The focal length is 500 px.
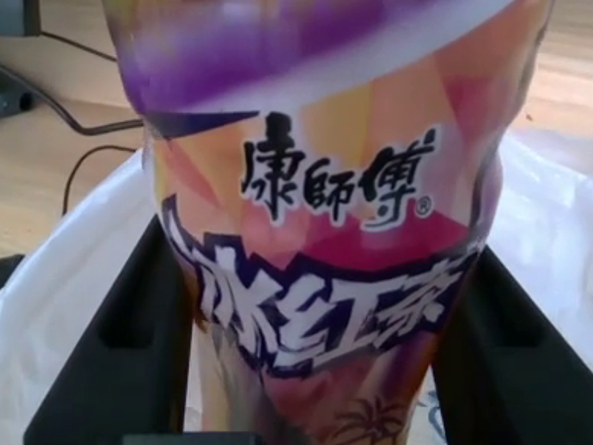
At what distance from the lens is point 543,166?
0.698ft

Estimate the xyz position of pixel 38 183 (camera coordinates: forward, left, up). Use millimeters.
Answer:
(335, 180, 27)

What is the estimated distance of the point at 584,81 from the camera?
0.33 meters

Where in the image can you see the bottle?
[323, 203]

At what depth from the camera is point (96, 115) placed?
432 mm

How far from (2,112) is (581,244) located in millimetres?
450

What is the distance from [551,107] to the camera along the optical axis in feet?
1.14

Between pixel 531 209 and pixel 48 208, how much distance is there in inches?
10.81

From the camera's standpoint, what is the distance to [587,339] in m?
0.20

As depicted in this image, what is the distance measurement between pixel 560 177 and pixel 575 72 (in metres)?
0.16

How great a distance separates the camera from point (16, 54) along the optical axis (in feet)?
1.49

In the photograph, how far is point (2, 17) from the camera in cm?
26.7

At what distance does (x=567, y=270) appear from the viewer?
20.4 cm

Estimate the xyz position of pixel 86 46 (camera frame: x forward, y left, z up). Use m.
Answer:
(0.435, 0.190, 0.159)

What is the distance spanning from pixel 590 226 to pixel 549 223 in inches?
0.58
